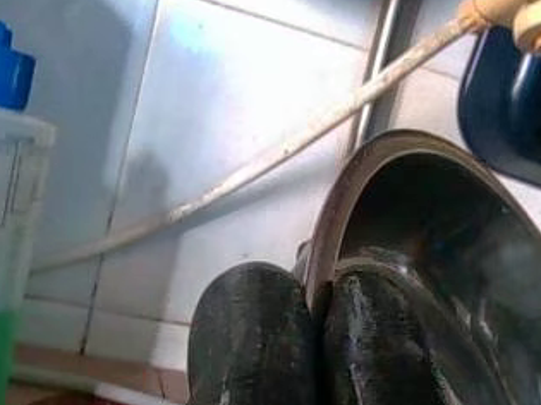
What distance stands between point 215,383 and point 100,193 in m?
0.438

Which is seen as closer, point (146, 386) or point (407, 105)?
point (146, 386)

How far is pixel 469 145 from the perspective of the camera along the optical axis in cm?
56.9

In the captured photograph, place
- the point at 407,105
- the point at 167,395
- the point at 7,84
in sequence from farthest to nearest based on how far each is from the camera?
1. the point at 407,105
2. the point at 167,395
3. the point at 7,84

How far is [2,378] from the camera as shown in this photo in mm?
328

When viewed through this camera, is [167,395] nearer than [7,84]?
No

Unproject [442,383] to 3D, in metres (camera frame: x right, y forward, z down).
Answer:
(0.018, 0.071, 0.019)

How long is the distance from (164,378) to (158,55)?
232 mm

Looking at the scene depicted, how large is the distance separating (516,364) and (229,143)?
0.324 meters

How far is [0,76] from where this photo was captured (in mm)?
308

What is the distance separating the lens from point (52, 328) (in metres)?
0.493

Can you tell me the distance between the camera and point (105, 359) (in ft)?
1.659

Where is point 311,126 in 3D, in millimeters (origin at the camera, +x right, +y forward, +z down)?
(27, 474, -50)

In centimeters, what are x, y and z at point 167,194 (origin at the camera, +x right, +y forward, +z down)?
(-7.6, 50.6, -0.5)

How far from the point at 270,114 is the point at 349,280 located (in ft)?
1.420

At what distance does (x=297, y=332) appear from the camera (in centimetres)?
8.2

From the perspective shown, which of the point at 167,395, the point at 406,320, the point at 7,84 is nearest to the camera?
the point at 406,320

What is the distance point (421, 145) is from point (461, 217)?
0.040 m

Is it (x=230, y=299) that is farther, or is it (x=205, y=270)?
(x=205, y=270)

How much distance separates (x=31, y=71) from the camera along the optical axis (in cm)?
32.1

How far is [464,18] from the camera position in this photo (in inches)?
14.78

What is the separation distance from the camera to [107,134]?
0.492 meters

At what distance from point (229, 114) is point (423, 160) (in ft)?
1.110
